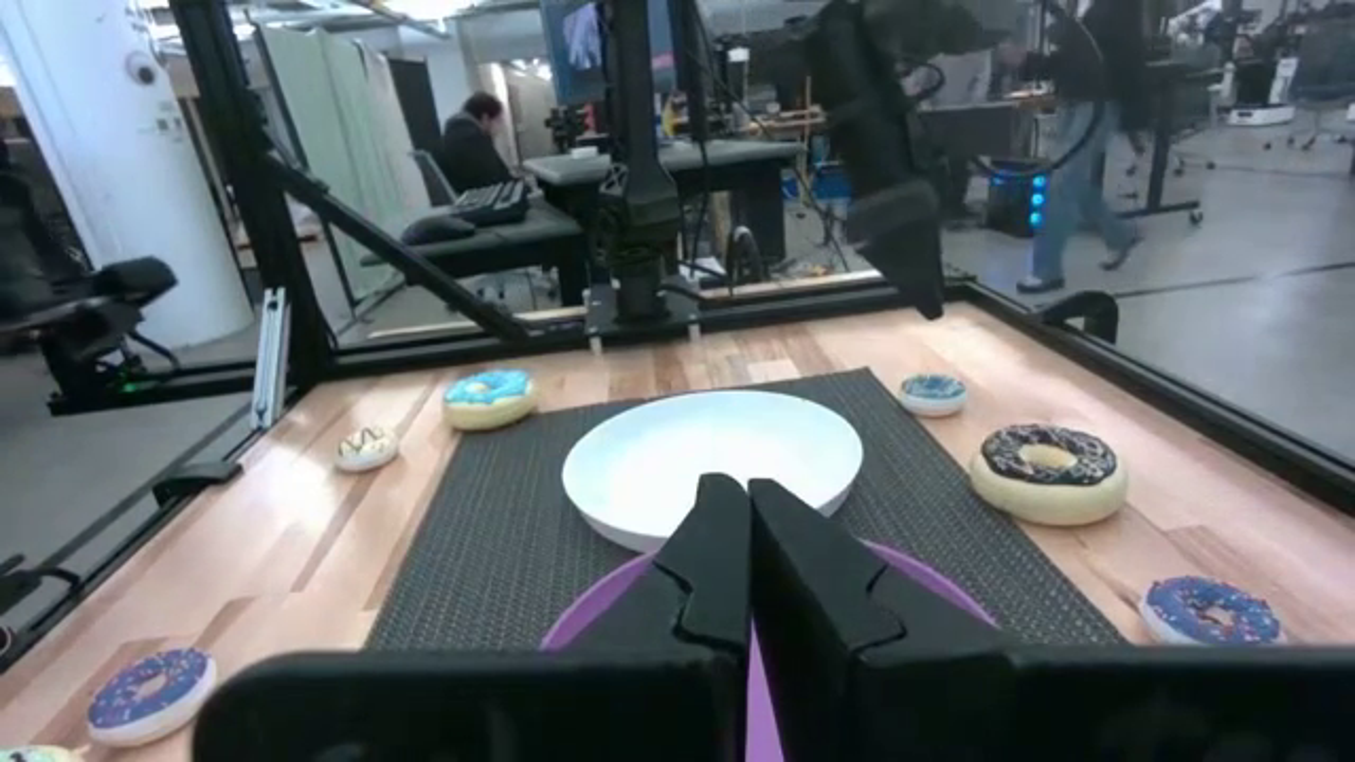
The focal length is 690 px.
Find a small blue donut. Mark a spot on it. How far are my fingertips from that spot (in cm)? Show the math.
Where the fingertips would meet: at (750, 503), depth ~ 10.9 cm
Small blue donut: at (488, 388), depth ~ 59.5 cm
Ahead = object depth - fingertip depth = 59.5 - 10.9 = 48.6 cm
Right of the fingertips ~ -18.0 cm
Down from the fingertips ~ -1.7 cm
Distance = sqrt(ahead**2 + right**2 + down**2) = sqrt(48.6**2 + (-18.0)**2 + (-1.7)**2) = 51.9 cm
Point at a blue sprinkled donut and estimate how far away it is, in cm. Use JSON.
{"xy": [1197, 610], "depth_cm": 29.8}
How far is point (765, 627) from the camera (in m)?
0.09
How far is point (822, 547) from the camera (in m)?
0.08
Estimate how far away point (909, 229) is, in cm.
43.3
